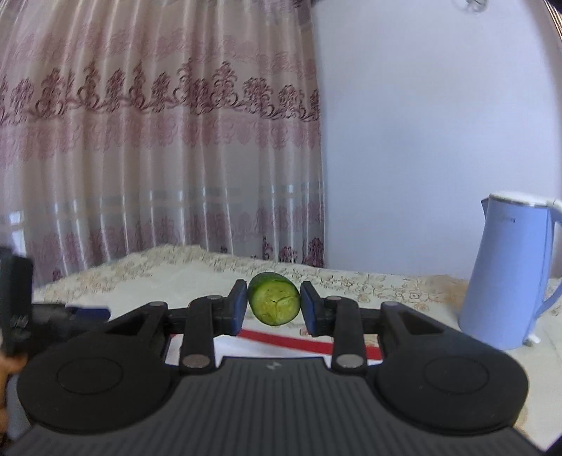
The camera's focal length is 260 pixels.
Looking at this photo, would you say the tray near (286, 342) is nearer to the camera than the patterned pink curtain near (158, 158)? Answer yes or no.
Yes
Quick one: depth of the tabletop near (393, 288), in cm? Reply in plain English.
The tabletop near (393, 288) is at a depth of 51.4 centimetres.
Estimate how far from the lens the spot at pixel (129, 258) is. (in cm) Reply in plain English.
The depth of the spot at pixel (129, 258) is 73.6 centimetres.
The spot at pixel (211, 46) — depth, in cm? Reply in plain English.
The depth of the spot at pixel (211, 46) is 96.1 centimetres.
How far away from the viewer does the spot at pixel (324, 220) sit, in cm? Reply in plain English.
In this image, the depth of the spot at pixel (324, 220) is roughly 141.2 centimetres.
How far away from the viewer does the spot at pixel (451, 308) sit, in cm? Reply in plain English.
In camera coordinates, the spot at pixel (451, 308) has a depth of 39.3 centimetres.
